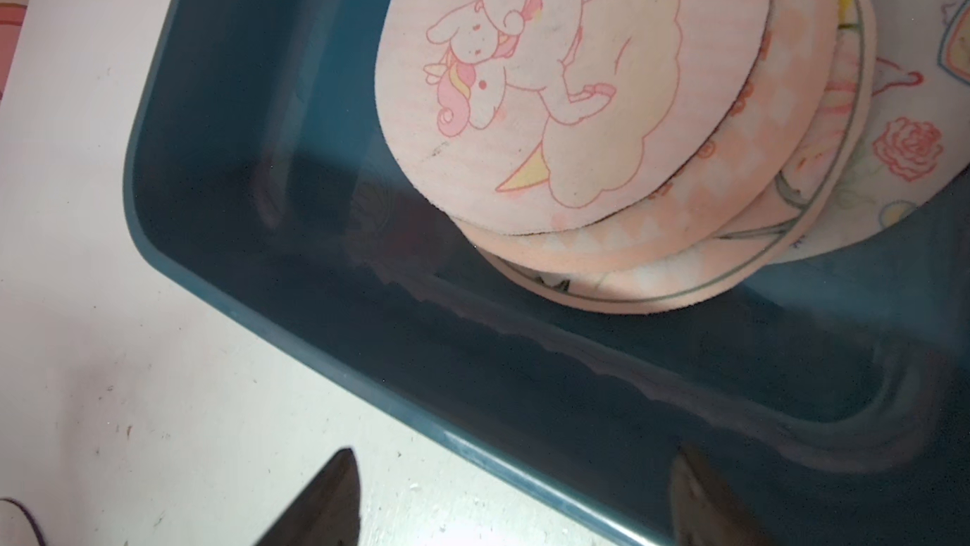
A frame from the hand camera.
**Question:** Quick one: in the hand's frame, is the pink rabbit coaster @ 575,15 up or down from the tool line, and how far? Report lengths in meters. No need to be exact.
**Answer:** 0.07 up

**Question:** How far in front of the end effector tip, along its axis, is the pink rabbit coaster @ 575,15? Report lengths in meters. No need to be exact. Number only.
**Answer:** 0.14

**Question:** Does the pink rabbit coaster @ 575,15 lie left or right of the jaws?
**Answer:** right

